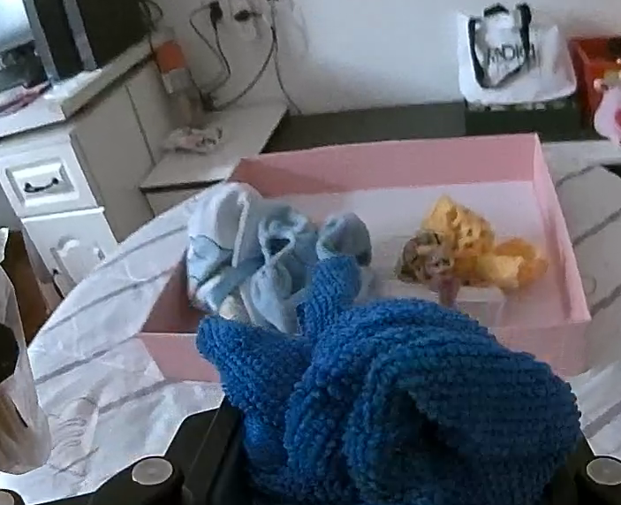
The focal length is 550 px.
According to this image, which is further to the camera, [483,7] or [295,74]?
[295,74]

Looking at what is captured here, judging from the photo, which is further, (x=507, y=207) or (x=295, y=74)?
(x=295, y=74)

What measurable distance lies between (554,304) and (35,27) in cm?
138.7

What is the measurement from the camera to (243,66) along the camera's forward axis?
1571mm

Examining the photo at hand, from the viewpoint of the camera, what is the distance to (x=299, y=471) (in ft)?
0.27

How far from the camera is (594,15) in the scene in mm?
1239

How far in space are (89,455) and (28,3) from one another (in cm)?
128.3

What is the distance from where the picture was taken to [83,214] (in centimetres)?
126.5

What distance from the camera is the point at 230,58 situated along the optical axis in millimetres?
1562

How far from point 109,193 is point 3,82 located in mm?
698

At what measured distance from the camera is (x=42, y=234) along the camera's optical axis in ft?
4.42

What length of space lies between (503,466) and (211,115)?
167.8 cm

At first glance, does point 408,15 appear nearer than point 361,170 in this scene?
No

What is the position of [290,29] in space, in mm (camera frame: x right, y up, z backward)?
(-69, 635, -1473)

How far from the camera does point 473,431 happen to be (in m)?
0.07

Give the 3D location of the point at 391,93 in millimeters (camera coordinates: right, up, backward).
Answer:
(231, 461, -1521)

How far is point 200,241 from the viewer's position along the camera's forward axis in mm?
395
